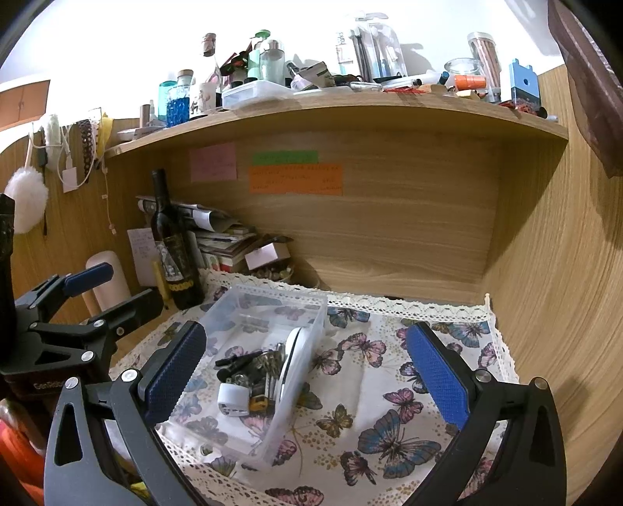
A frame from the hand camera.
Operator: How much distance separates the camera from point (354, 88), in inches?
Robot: About 7.7 inches.
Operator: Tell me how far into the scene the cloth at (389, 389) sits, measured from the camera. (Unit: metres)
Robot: Estimated at 0.269 metres.
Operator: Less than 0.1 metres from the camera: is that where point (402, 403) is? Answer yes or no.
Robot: No
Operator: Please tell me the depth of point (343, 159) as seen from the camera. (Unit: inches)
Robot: Maybe 16.4 inches.
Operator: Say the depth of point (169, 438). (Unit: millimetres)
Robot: The camera is 190 millimetres from point (169, 438).
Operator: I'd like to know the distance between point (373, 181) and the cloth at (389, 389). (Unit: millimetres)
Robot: It's about 346 millimetres.
